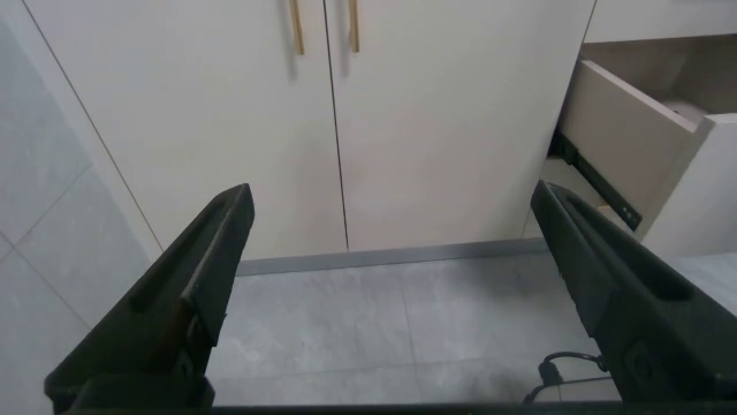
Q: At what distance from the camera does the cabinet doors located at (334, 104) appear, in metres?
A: 0.630 m from the camera.
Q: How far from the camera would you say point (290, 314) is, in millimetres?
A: Around 888 mm.
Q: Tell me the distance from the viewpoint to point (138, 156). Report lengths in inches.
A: The depth is 26.0 in.
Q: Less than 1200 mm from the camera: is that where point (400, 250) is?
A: yes
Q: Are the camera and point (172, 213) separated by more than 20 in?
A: yes
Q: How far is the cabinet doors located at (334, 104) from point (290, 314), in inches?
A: approx 19.9 in
